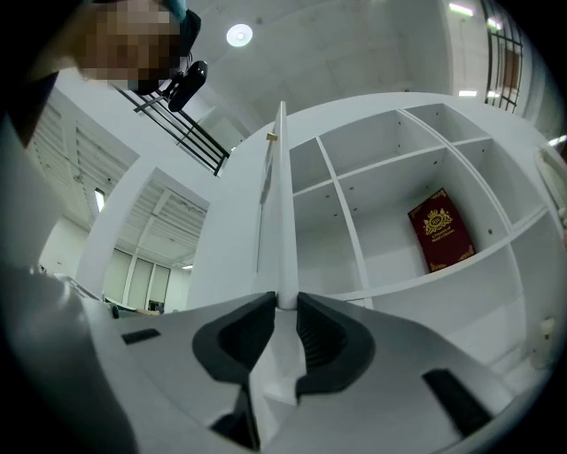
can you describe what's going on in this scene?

a gripper with black fingers is closed around the edge of a white panel that looks like a cabinet door. to the right is a white shelving unit, mostly empty apart from a dark red book with a gold emblem. the room has a pale ceiling with lights, and a person with a blurred face is partly in view at the top left.

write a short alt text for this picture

a black-fingered gripper holds the edge of a white door beside white shelves with a dark red book on them.

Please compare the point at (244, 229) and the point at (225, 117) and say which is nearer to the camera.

the point at (244, 229)

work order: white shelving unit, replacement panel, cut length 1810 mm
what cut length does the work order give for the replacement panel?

1810 mm

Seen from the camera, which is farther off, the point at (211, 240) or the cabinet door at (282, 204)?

the point at (211, 240)

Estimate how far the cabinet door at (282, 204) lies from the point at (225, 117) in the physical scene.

4194 millimeters

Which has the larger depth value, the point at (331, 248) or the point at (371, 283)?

the point at (331, 248)

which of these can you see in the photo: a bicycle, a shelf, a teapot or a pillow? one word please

shelf

